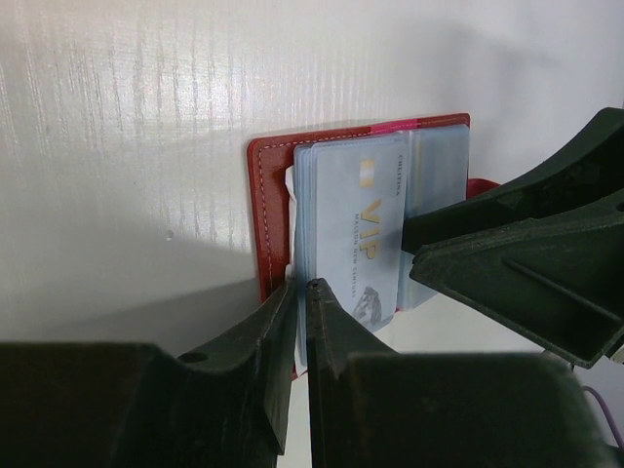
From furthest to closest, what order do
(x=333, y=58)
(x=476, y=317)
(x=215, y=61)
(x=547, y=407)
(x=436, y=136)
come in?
(x=476, y=317) > (x=436, y=136) > (x=333, y=58) > (x=215, y=61) > (x=547, y=407)

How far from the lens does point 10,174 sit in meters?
0.086

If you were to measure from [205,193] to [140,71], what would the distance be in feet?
0.126

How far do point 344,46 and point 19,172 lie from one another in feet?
0.386

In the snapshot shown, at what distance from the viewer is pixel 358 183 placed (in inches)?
6.04

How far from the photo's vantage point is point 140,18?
98 millimetres

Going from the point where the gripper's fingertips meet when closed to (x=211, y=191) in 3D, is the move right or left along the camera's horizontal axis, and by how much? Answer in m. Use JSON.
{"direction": "left", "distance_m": 0.027}

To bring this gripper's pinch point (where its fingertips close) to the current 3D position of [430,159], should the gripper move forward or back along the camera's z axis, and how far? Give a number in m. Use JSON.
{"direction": "forward", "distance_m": 0.045}

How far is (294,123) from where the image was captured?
14.0 centimetres

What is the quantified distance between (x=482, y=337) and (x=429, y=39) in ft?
0.837

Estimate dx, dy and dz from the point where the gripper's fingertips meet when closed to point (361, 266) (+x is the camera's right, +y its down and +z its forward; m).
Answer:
(0.027, -0.006, 0.018)

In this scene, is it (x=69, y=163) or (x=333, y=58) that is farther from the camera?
(x=333, y=58)

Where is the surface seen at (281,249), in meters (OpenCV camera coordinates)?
(-0.012, 0.004, 0.143)

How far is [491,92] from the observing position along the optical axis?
24.6 cm

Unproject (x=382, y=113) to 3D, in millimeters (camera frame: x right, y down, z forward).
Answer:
(31, -57, 174)

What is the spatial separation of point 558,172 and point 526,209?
2.1cm

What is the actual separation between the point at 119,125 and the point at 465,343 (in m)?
0.298

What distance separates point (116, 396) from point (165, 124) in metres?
0.093

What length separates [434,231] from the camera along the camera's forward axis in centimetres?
18.3

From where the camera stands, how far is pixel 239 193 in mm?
130

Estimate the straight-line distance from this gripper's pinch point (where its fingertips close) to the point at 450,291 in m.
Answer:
0.062

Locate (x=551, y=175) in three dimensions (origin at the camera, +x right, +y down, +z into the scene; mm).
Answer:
(109, -29, 174)

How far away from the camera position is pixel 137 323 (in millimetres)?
115

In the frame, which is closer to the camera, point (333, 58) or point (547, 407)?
point (547, 407)

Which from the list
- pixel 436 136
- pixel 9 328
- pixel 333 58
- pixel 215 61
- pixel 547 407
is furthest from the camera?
pixel 436 136

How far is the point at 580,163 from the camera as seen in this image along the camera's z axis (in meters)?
0.172

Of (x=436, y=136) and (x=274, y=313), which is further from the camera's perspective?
(x=436, y=136)
